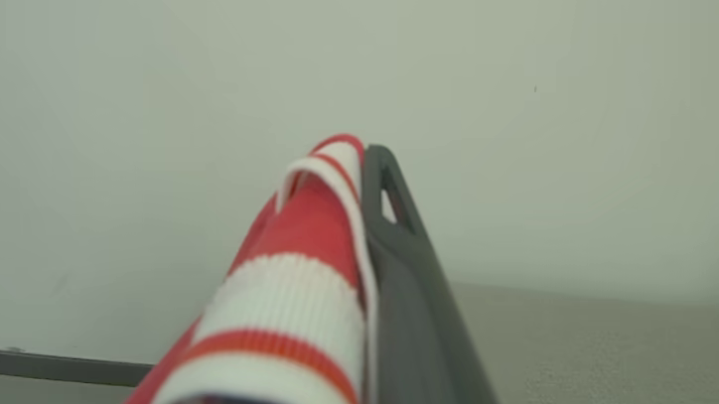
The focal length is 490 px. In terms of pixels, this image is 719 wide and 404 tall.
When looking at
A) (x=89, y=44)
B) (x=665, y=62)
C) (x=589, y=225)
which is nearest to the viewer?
(x=89, y=44)

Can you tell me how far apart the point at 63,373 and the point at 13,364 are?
71 millimetres

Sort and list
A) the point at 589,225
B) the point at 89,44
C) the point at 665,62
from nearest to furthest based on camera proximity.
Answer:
the point at 89,44 → the point at 665,62 → the point at 589,225

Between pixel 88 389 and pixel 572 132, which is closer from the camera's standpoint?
pixel 572 132

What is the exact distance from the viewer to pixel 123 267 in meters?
0.66

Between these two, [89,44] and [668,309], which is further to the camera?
[668,309]

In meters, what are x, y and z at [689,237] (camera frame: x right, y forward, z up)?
(0.482, 0.742, -0.051)

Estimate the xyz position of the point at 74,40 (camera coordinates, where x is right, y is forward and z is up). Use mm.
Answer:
(-315, 512, 179)

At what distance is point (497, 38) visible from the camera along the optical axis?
1.841 feet

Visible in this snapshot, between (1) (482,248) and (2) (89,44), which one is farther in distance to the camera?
(1) (482,248)

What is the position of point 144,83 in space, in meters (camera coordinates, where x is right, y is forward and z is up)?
(-0.247, 0.545, 0.136)

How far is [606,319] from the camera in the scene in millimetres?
567

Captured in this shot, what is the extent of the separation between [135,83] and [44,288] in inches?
13.04

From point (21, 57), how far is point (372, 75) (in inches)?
15.76

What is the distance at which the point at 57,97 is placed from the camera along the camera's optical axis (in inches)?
21.32

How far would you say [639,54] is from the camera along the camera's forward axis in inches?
23.21

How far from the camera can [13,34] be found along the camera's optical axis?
1.644 feet

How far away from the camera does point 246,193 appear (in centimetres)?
63.1

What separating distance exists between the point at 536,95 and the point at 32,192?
63.9 cm

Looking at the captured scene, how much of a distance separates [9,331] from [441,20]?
72.5 centimetres

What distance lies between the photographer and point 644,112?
2.067 ft

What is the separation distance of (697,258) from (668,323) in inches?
9.83

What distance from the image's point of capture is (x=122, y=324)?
71.0cm
